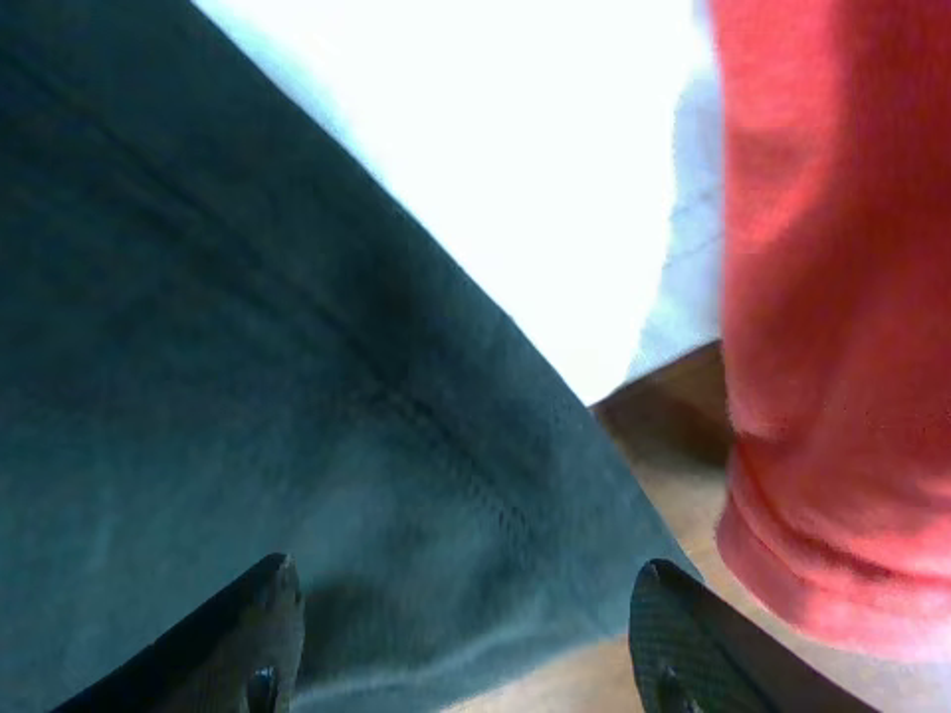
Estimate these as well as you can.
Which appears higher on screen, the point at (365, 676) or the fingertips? the fingertips
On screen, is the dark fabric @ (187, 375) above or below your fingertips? above
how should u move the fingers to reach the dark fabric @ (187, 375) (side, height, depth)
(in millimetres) 47 millimetres to the left; 23 millimetres up; 25 millimetres forward
